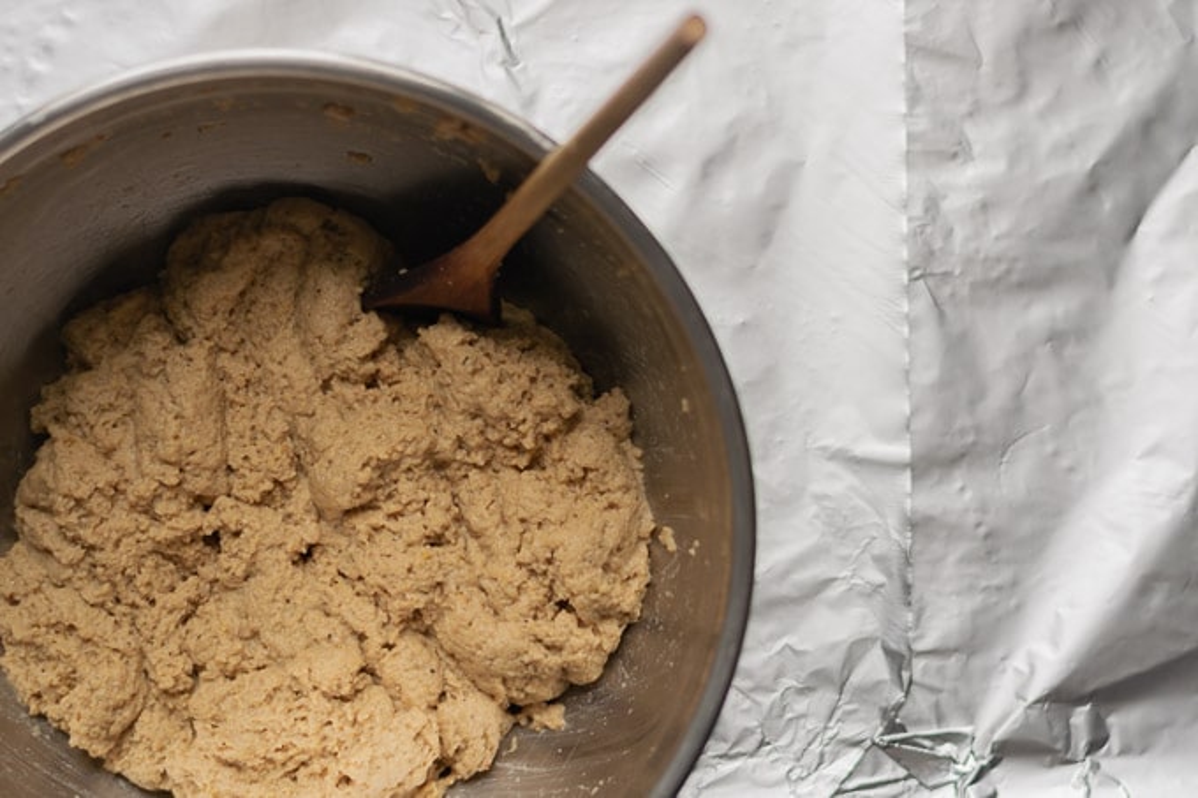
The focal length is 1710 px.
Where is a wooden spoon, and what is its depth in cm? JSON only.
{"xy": [527, 201], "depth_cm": 67.6}
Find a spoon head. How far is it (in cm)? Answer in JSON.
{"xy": [437, 289], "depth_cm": 73.0}
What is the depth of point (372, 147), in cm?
72.4
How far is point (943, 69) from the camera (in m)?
0.828
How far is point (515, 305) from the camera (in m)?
0.775
